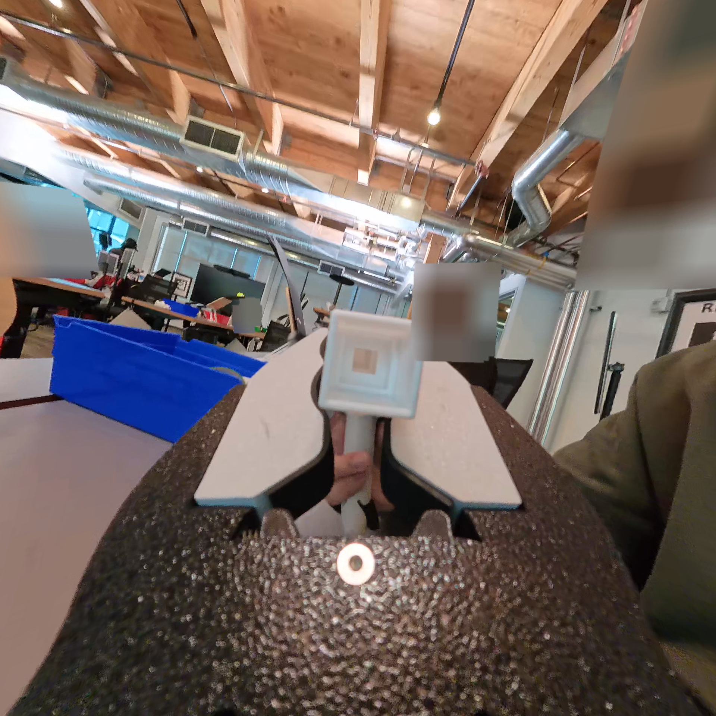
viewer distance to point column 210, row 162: 359.8 cm
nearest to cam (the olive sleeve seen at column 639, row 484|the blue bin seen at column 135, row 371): the olive sleeve
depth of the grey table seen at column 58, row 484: 23.7 cm
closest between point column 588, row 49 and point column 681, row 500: point column 681, row 500
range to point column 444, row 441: 7.5 cm
